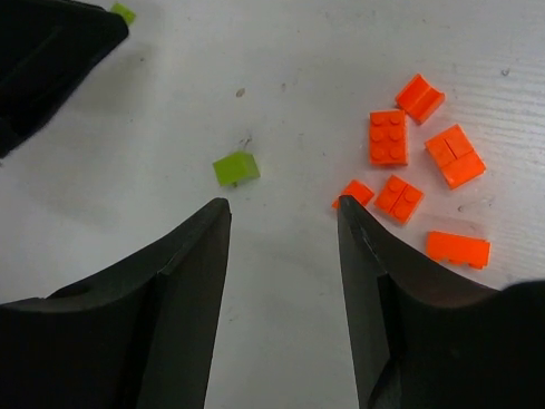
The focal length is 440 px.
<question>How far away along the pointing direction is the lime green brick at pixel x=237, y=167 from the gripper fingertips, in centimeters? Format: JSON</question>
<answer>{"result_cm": 5.0}</answer>
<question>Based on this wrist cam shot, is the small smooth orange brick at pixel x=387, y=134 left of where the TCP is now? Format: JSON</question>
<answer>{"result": false}</answer>
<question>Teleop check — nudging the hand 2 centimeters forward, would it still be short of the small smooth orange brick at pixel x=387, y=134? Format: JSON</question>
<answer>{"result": true}</answer>
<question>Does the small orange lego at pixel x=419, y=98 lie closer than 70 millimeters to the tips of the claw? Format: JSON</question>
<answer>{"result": false}</answer>
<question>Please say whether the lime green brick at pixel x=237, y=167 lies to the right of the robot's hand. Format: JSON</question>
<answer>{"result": false}</answer>
